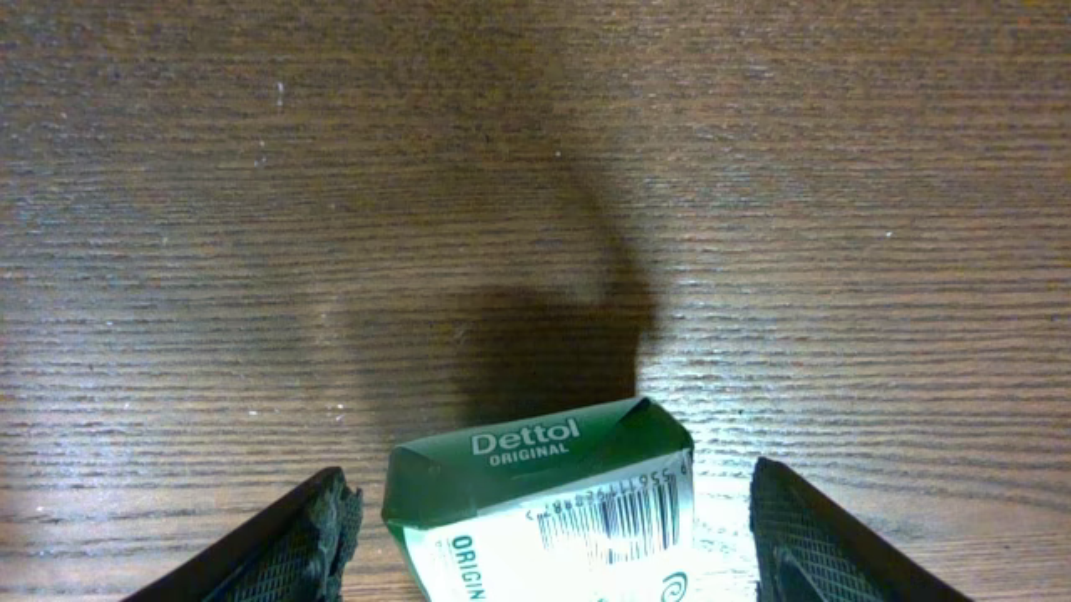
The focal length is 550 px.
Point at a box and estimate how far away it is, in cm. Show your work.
Pixel: (538, 504)
Opposite edges: (385, 499), (691, 499)
Apparent span = 691 - 385 = 306 px
Real span ~ 5.4 cm
Distance = focal length * real span / apparent span = 550 * 5.4 / 306 = 9.7 cm
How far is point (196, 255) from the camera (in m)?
0.104
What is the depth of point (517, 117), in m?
0.101
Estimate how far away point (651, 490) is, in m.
0.093
